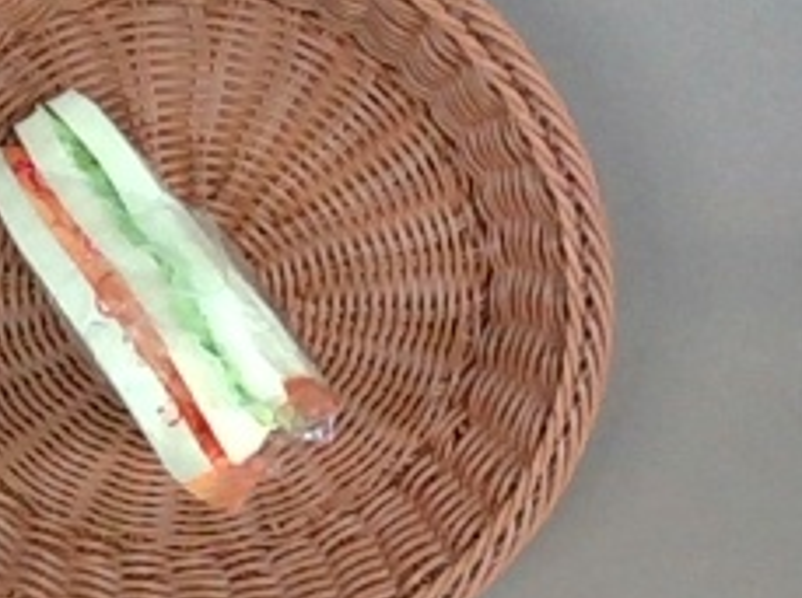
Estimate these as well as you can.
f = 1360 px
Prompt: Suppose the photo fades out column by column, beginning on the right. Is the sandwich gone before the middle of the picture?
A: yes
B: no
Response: B

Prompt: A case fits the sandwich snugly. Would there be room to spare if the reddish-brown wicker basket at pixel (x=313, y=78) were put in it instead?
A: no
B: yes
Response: A

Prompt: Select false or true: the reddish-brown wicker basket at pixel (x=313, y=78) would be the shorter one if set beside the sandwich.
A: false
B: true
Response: A

